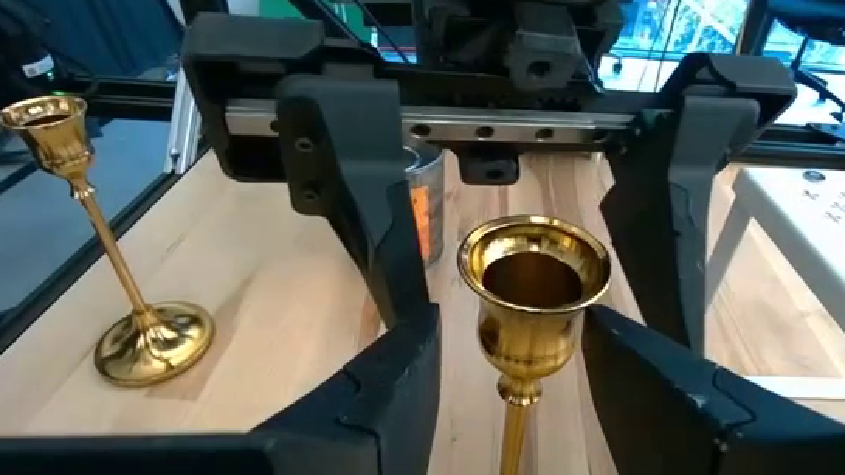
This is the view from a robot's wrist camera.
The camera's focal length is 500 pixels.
The gripper must shift which way to line up with the orange label, left or right?
A. right
B. left
=> B
How far must you still advance to be level with the orange label?
A. 0.130 m
B. 0.245 m
=> B
